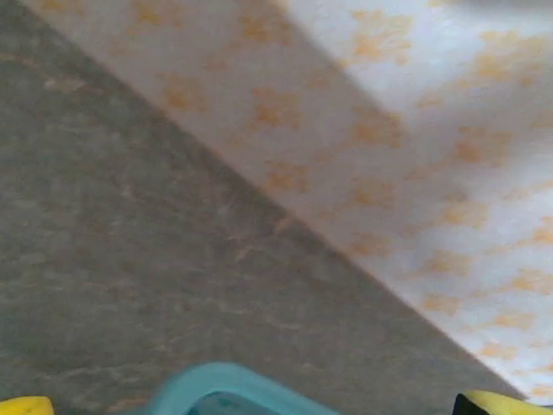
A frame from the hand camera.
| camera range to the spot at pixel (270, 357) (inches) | 20.8 |
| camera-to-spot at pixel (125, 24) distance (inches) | 18.3 |
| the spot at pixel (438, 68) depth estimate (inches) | 16.7 |
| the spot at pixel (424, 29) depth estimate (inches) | 15.8 |
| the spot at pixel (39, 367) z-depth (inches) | 15.0 |
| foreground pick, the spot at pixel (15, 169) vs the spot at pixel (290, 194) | spot at pixel (15, 169) |
